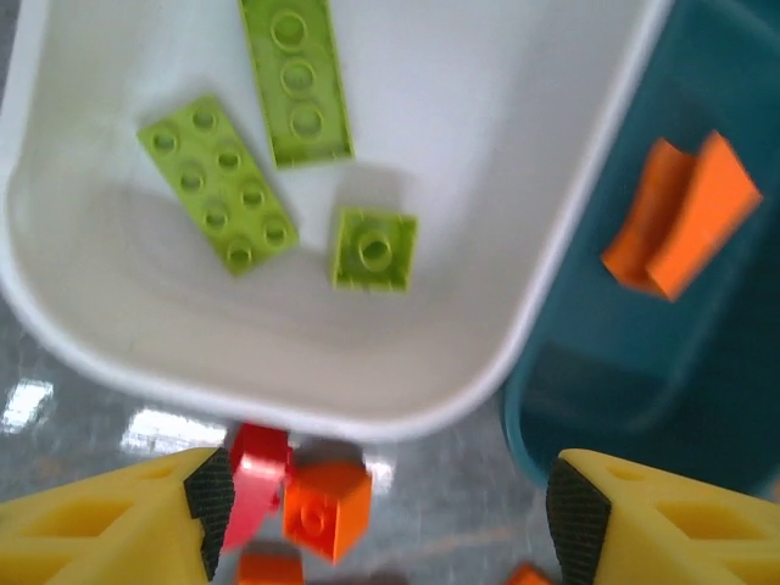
fingertips to the white tub located at (513,354) along approach axis (m): 0.07
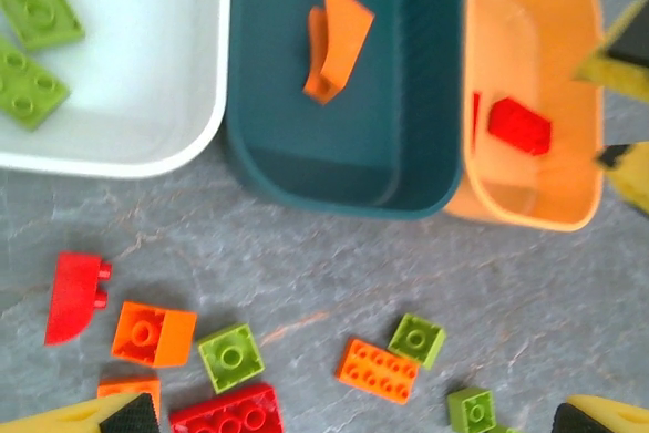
fingertips to the red brick located at (227,426) along approach axis (m): 0.12
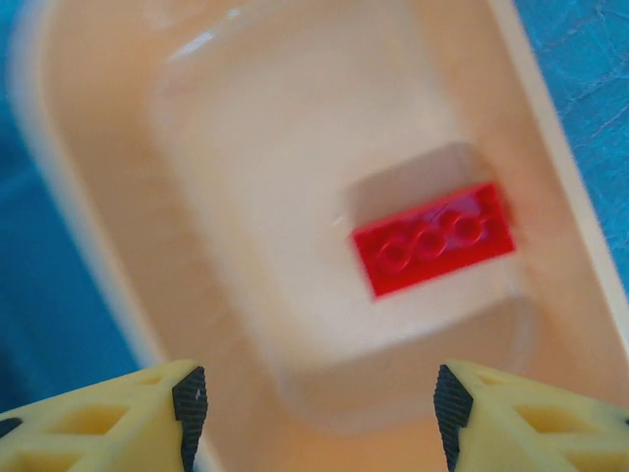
fingertips to the shallow orange plastic tub located at (98,216) along approach axis (m): 0.07
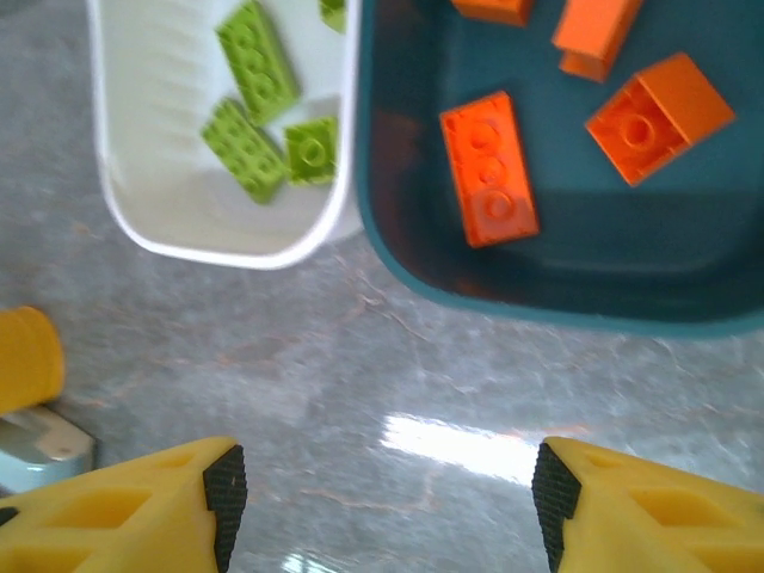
fingertips to the dark teal tub located at (537,303) along approach axis (m): 0.08
